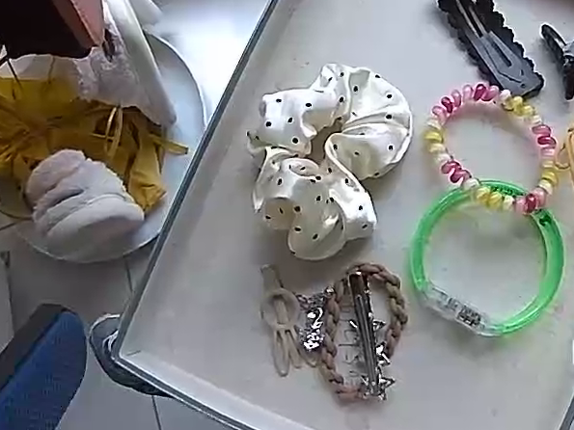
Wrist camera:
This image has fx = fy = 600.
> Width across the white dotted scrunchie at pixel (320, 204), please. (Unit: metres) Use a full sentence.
The white dotted scrunchie at pixel (320, 204) has a width of 0.061 metres.
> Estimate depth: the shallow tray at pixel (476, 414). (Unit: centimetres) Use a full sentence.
In this image, the depth of the shallow tray at pixel (476, 414) is roughly 27.0 centimetres.
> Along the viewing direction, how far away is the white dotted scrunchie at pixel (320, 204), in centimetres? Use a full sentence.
Measured from the camera, the white dotted scrunchie at pixel (320, 204) is 25.8 centimetres away.
